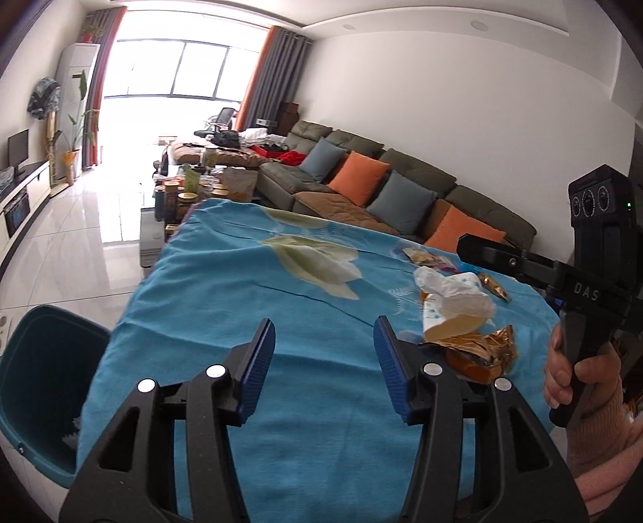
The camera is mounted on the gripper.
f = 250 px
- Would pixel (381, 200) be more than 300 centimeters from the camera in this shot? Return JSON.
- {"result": false}
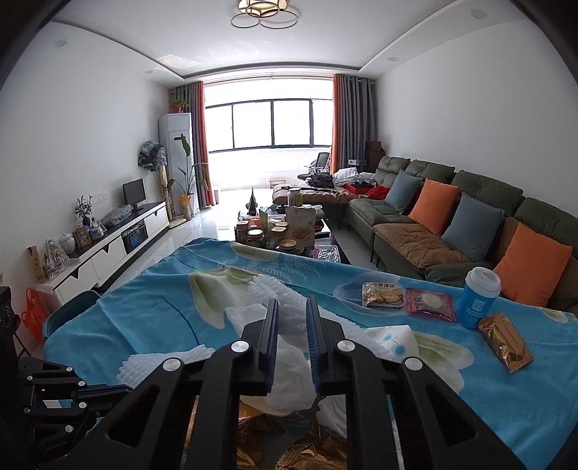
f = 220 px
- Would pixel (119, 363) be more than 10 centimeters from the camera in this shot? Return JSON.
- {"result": true}
